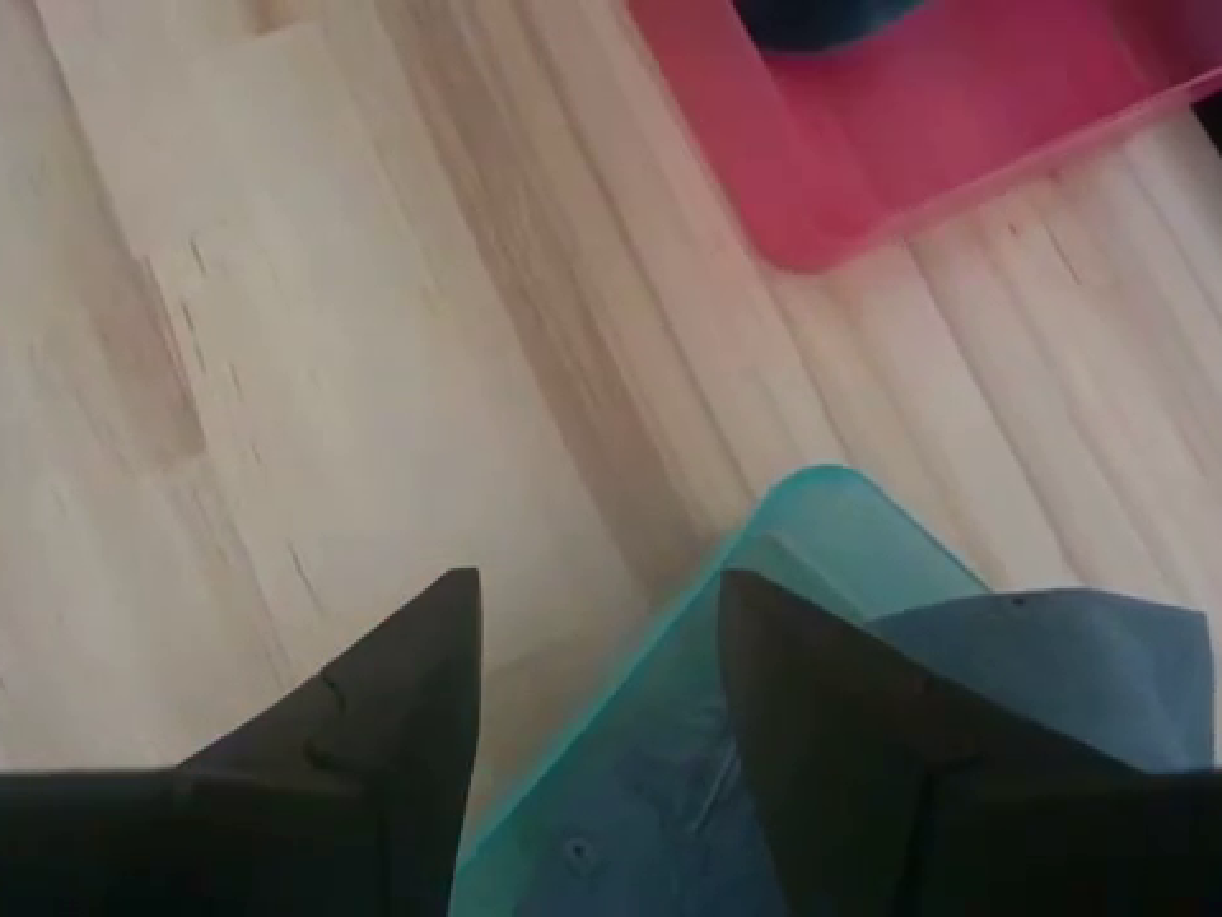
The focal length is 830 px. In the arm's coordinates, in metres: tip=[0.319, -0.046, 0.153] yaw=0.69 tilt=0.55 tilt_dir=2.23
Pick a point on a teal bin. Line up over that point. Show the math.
Teal bin: at (655, 719)
Going straight down, the gripper lands at: (555, 613)
Error right in the picture ≈ 0.022 m
Error up in the picture ≈ -0.026 m
Picture right, in the arm's axes = (cos(yaw), sin(yaw)) = (cos(0.69), sin(0.69)) = (0.771, 0.637)
Picture up, in the arm's axes = (-sin(yaw), cos(yaw)) = (-0.637, 0.771)
Move = error right · picture right + error up · picture up = 0.022 · (0.771, 0.637) + (-0.026) · (-0.637, 0.771) = (0.034, -0.006) m
New position = tip + move = (0.319, -0.046) + (0.034, -0.006) = (0.353, -0.052) m
Length of the move = √(0.034² + (-0.006)²) = 0.035 m
Already lined up (within 0.02 m)? 0.035 ≥ 0.02, so no
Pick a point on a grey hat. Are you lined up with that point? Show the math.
Grey hat: at (1047, 668)
Going straight down, the gripper lands at: (555, 613)
Error right in the picture ≈ 0.097 m
Error up in the picture ≈ -0.011 m
Picture right, in the arm's axes = (cos(yaw), sin(yaw)) = (cos(0.69), sin(0.69)) = (0.771, 0.637)
Picture up, in the arm's axes = (-sin(yaw), cos(yaw)) = (-0.637, 0.771)
Move = error right · picture right + error up · picture up = 0.097 · (0.771, 0.637) + (-0.011) · (-0.637, 0.771) = (0.082, 0.053) m
New position = tip + move = (0.319, -0.046) + (0.082, 0.053) = (0.401, 0.007) m
Length of the move = √(0.082² + 0.053²) = 0.098 m
Lined up (within 0.02 m)? 0.098 ≥ 0.02, so no
